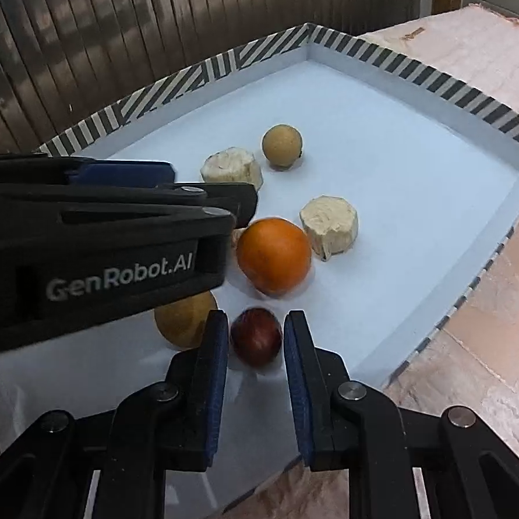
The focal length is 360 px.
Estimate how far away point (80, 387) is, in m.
0.138
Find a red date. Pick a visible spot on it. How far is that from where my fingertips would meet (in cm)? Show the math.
Where the fingertips would meet: at (251, 331), depth ≈ 12.9 cm
Red date: at (257, 335), depth ≈ 12.7 cm
Ahead = object depth − fingertip depth = 12.7 − 12.9 = -0.2 cm
Right of the fingertips ≈ 0.2 cm
Down from the fingertips ≈ 0.1 cm
Distance = √(ahead² + right² + down²) = √((-0.2)² + 0.2² + 0.1²) = 0.3 cm
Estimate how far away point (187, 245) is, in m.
0.074
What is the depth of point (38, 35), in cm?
27.3
